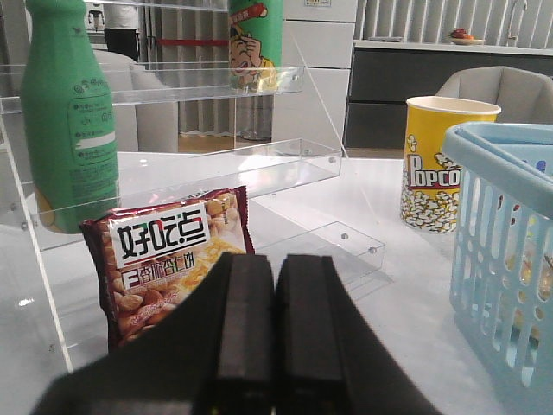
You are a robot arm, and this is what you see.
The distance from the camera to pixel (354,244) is 0.565 m.
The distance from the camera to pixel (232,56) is 0.512 m.
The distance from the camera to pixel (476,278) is 0.371 m.
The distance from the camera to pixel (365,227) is 0.616 m.
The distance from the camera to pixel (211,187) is 0.399 m.
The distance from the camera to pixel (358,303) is 0.445 m.
